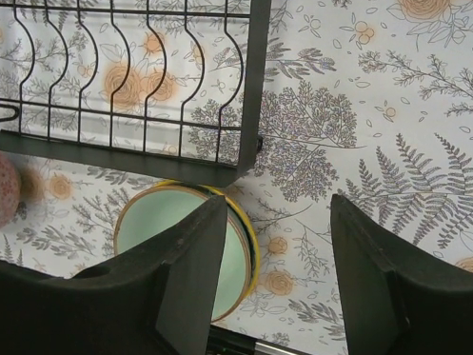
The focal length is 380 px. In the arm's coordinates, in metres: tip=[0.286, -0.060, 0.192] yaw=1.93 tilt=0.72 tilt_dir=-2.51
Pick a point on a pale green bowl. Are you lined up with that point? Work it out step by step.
Pale green bowl: pixel (157, 208)
Where the gripper would land if lowered vertically: (330, 139)
Offset right in the image ~ -0.135 m
Offset up in the image ~ -0.054 m
Image right, in the arm's axes = (cos(yaw), sin(yaw)) = (cos(1.93), sin(1.93)) = (-0.352, 0.936)
Image up, in the arm's axes = (-sin(yaw), cos(yaw)) = (-0.936, -0.352)
Move = offset right * image right + offset up * image up = -0.135 * (-0.352, 0.936) + (-0.054) * (-0.936, -0.352) = (0.098, -0.107) m
Goal = tip + move = (0.286, -0.060) + (0.098, -0.107) = (0.384, -0.167) m
Distance to move = sqrt(0.098**2 + (-0.107)**2) = 0.145 m
Lined up (within 0.02 m)? 0.145 >= 0.02, so no
